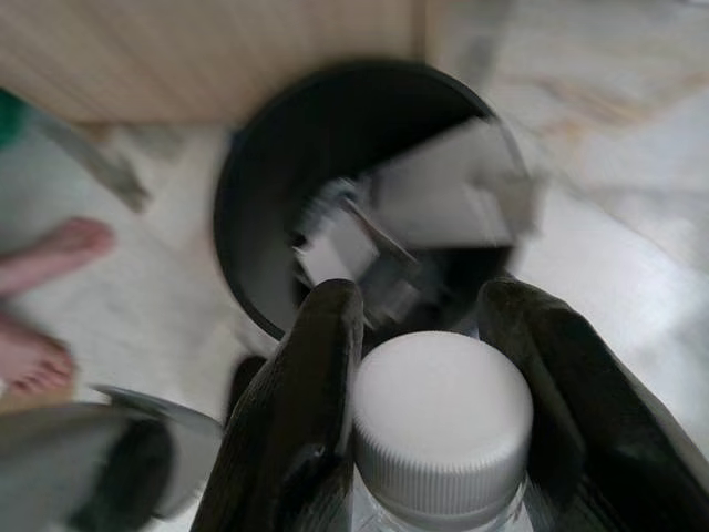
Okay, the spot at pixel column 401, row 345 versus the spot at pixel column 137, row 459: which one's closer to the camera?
spot at pixel column 401, row 345
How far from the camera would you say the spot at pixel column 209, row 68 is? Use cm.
52.0
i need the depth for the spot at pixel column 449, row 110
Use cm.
44.4
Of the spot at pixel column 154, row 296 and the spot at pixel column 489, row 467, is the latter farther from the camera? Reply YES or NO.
NO
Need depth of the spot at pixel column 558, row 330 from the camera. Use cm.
6.9
